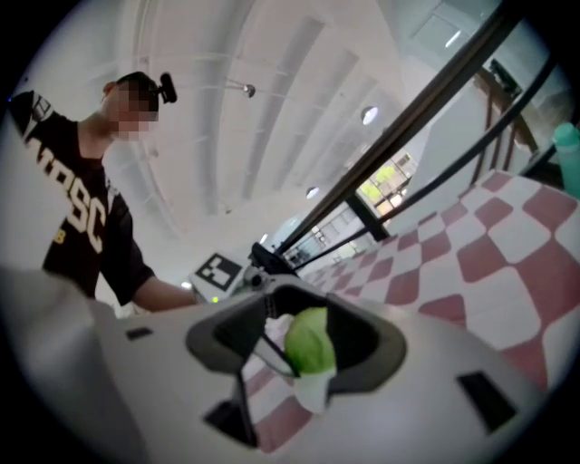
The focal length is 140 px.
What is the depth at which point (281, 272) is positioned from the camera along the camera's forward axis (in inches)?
39.20

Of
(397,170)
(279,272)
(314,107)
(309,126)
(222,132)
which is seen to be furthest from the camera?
(397,170)

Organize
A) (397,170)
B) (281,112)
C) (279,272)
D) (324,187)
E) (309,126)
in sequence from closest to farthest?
(279,272) → (281,112) → (309,126) → (397,170) → (324,187)

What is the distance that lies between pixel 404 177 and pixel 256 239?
8361 mm

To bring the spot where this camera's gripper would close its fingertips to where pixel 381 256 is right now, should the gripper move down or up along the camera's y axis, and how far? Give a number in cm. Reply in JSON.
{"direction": "down", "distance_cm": 3.1}

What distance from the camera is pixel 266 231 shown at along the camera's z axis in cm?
630.5

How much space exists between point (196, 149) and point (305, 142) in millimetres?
3553

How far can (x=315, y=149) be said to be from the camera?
17.102 ft

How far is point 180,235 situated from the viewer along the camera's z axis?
12.138 ft

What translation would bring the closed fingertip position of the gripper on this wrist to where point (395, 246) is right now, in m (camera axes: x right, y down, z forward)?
(0.305, 0.001, 0.235)

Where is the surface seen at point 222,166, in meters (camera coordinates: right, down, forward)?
(-1.809, -1.573, 3.105)

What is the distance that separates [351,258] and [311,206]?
295.19 inches

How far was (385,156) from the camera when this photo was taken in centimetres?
38.9

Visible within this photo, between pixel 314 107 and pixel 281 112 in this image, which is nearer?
pixel 281 112

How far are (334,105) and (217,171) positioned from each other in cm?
414.7

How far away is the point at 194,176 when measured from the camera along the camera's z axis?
109.93 inches

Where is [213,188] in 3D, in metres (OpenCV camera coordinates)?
(-2.300, -1.117, 3.545)

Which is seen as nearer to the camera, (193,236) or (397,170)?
(193,236)

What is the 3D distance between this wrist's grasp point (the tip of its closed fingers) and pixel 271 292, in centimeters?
10.4

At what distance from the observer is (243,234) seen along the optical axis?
552.2cm

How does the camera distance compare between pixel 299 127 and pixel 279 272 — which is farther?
pixel 299 127

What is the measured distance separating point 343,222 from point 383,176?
3580 millimetres

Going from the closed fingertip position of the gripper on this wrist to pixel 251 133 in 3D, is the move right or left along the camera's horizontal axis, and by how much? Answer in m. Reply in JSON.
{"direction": "left", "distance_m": 1.074}

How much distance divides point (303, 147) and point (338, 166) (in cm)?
423.2

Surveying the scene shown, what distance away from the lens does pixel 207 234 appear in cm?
455.2

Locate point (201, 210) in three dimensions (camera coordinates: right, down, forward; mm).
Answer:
(-2968, -548, 3938)

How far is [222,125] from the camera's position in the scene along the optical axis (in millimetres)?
2126
